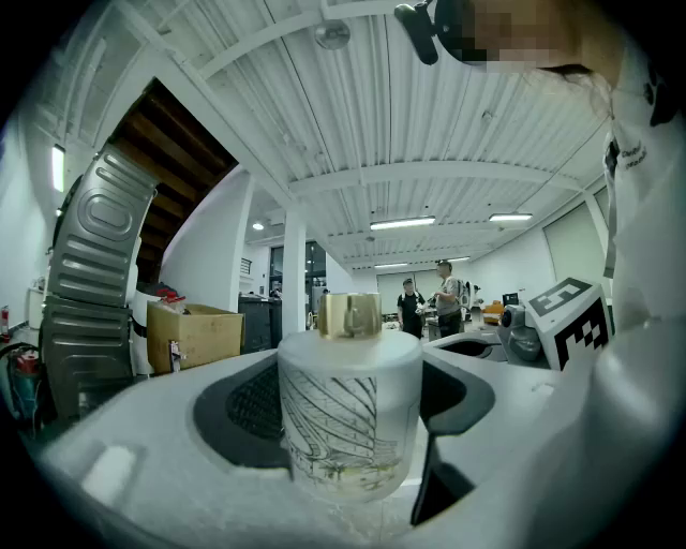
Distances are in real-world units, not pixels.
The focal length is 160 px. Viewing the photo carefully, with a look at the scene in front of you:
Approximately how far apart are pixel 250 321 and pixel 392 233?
332.9 centimetres

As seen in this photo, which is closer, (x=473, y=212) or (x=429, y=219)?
(x=429, y=219)

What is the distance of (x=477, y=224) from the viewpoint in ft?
10.37

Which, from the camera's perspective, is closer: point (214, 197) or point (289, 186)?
point (214, 197)

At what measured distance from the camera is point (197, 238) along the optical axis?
149.6 cm

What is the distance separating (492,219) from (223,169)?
422.5 cm

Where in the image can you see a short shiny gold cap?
(347,314)

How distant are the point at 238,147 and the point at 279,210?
536.6 cm

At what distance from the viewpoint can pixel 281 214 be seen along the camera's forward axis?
247.82 inches

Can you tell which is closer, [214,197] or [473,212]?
[214,197]

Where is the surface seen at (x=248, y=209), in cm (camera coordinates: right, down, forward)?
(-102.6, -65.7, 148.7)

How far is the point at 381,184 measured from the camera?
2.21 m

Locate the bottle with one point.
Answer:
(345, 418)

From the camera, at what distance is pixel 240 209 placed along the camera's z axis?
4.621 ft

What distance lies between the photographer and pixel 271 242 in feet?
25.66

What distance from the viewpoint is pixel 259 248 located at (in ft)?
25.76

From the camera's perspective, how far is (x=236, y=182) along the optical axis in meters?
1.54

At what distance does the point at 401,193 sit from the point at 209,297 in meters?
2.90

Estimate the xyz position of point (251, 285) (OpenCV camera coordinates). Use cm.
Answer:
(-462.7, 66.4, 725.3)
